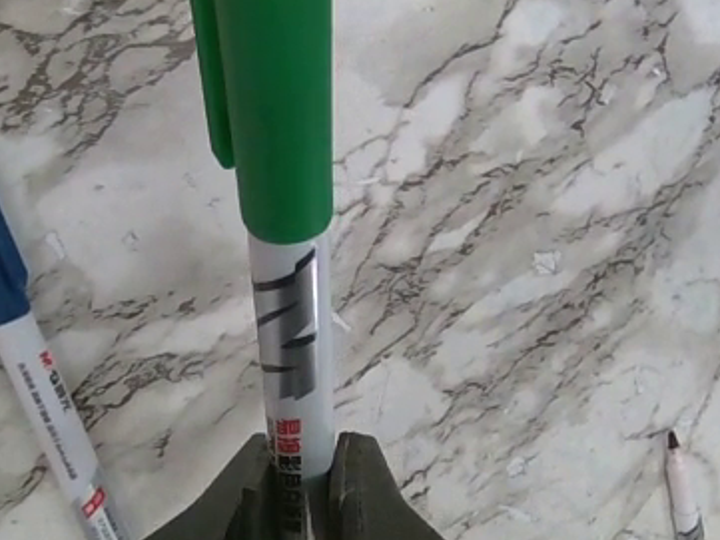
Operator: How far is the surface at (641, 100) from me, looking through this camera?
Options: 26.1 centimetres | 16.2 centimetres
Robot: 26.1 centimetres
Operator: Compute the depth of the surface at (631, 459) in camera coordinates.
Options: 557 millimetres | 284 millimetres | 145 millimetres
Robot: 284 millimetres
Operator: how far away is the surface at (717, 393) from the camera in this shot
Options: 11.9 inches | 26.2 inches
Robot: 11.9 inches
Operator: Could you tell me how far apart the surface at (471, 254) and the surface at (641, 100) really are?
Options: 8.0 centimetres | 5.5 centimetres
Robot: 8.0 centimetres
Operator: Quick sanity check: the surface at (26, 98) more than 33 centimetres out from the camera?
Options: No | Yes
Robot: No
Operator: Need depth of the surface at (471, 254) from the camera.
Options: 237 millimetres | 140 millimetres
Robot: 237 millimetres
